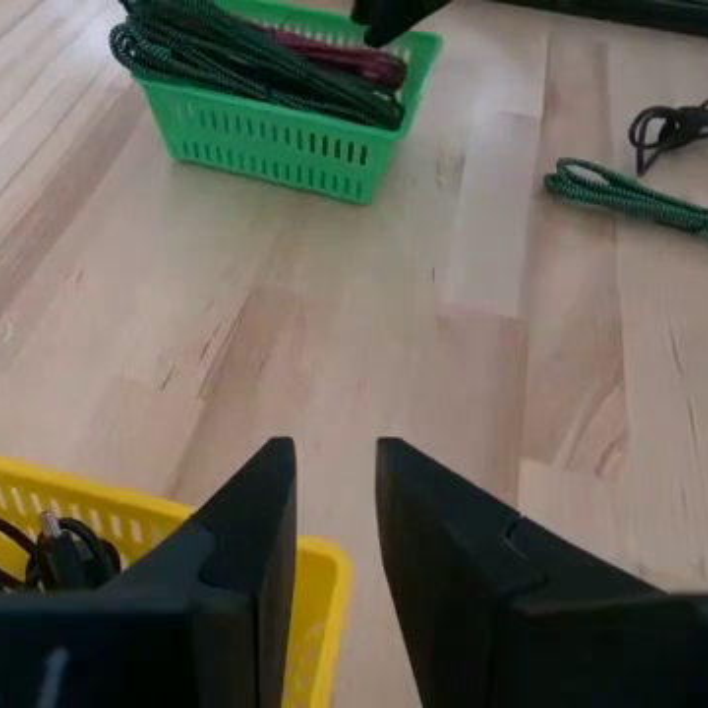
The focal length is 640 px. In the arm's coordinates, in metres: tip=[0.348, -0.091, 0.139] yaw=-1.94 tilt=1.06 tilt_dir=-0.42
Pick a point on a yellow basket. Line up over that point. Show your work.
Yellow basket: at (12, 488)
Where the gripper would land: (279, 686)
Error right in the picture ≈ -0.089 m
Error up in the picture ≈ 0.045 m
Picture right, in the arm's axes = (cos(yaw), sin(yaw)) = (cos(-1.94), sin(-1.94)) = (-0.361, -0.933)
Picture up, in the arm's axes = (-sin(yaw), cos(yaw)) = (0.933, -0.361)
Move = error right × picture right + error up × picture up = -0.089 × (-0.361, -0.933) + 0.045 × (0.933, -0.361) = (0.074, 0.067) m
Target = tip + move = (0.348, -0.091) + (0.074, 0.067) = (0.422, -0.024) m
Length of the move = √(0.074² + 0.067²) = 0.100 m
Already lined up (within 0.02 m)? 0.100 ≥ 0.02, so no
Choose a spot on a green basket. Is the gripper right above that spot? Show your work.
Green basket: at (319, 154)
Where the gripper would land: (279, 686)
Error right in the picture ≈ 0.017 m
Error up in the picture ≈ 0.254 m
Picture right, in the arm's axes = (cos(yaw), sin(yaw)) = (cos(-1.94), sin(-1.94)) = (-0.361, -0.933)
Picture up, in the arm's axes = (-sin(yaw), cos(yaw)) = (0.933, -0.361)
Move = error right × picture right + error up × picture up = 0.017 × (-0.361, -0.933) + 0.254 × (0.933, -0.361) = (0.231, -0.108) m
Target = tip + move = (0.348, -0.091) + (0.231, -0.108) = (0.579, -0.199) m
Length of the move = √(0.231² + (-0.108)²) = 0.255 m
Lined up (within 0.02 m)? 0.255 ≥ 0.02, so no
